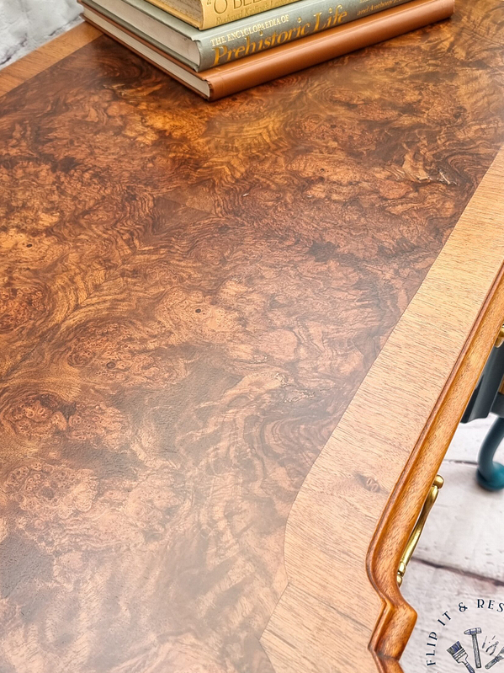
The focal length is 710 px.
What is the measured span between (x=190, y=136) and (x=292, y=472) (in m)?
0.45

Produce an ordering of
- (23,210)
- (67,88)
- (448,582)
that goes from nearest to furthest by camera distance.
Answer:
1. (23,210)
2. (67,88)
3. (448,582)

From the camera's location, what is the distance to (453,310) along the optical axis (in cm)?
59

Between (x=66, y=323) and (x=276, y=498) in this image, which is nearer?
(x=276, y=498)

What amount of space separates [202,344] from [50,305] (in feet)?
0.47

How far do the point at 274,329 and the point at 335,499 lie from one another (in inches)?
6.2

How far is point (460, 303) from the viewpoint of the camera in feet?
1.95

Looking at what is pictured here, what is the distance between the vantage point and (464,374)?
0.55 m

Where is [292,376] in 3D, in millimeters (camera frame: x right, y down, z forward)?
(31, 30, 539)

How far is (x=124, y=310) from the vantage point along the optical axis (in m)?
0.60

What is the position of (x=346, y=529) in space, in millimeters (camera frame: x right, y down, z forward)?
(61, 124, 454)

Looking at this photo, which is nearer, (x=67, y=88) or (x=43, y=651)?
(x=43, y=651)

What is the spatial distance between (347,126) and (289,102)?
0.09m

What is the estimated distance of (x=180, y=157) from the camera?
0.76m

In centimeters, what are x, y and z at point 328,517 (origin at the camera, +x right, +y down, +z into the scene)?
(5, 12, 46)

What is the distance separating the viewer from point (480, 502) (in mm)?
1331

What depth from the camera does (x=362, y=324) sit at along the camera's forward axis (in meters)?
0.58

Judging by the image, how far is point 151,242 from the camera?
660mm

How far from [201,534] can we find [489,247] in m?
0.38

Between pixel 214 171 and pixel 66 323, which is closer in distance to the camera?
pixel 66 323

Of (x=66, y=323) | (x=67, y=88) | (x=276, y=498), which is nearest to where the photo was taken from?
(x=276, y=498)

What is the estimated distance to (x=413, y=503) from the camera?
48 centimetres

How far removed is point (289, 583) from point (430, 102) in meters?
0.61
